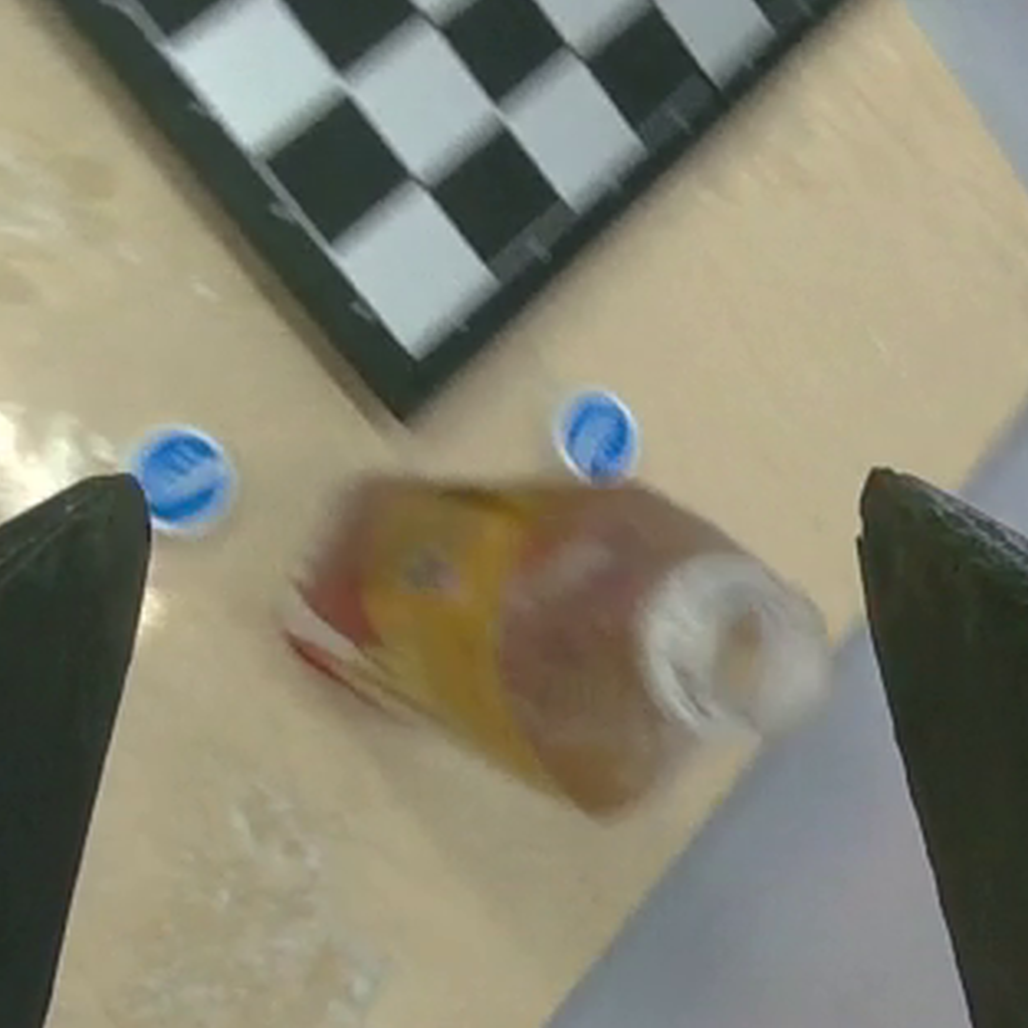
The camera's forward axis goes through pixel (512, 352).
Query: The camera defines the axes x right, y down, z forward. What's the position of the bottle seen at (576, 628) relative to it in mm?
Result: [12, 51, 239]
